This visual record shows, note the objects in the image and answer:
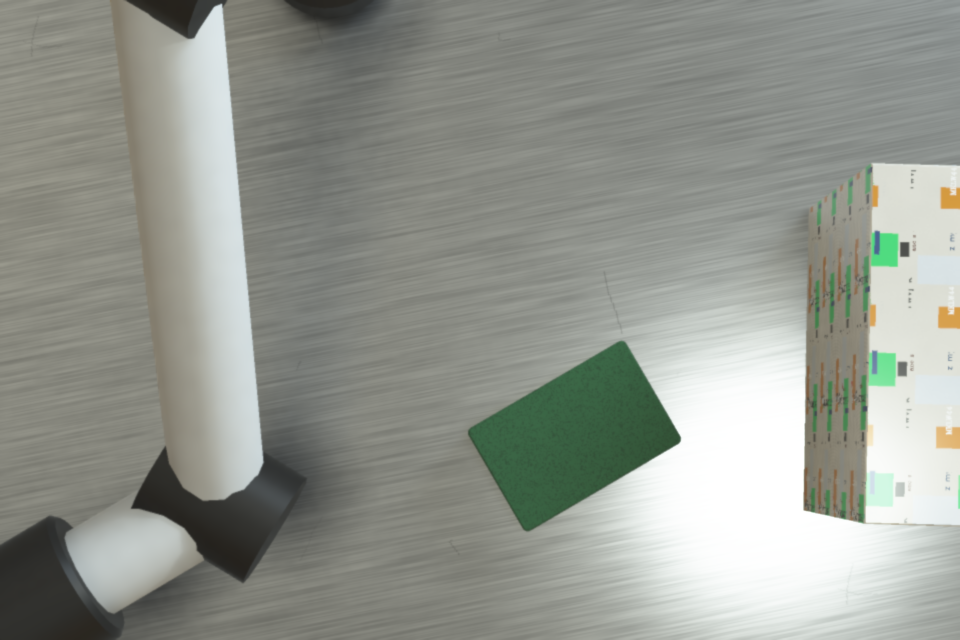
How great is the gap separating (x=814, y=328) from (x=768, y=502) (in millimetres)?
100

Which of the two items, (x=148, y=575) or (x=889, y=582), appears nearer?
(x=148, y=575)

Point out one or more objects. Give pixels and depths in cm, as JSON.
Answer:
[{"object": "box", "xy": [884, 349], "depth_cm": 109.1}]

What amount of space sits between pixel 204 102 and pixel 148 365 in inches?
14.08

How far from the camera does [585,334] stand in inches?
51.36

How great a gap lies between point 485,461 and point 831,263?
0.678 ft

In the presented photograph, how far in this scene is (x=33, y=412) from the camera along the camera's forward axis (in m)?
1.303

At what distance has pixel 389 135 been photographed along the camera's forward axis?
131.0 centimetres

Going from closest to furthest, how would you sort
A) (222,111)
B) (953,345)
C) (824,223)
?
(222,111)
(953,345)
(824,223)

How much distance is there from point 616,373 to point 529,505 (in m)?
0.082

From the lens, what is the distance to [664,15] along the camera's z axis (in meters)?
1.313

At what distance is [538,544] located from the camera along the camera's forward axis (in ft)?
4.261

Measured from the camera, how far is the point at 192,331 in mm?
1040

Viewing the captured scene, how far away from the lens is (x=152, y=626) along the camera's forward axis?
51.07 inches

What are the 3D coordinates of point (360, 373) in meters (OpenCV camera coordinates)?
(-0.064, 0.029, 1.304)

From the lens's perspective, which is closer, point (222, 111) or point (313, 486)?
point (222, 111)

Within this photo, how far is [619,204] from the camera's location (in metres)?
1.308

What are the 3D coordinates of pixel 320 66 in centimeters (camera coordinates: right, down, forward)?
(-8.6, -13.7, 131.2)
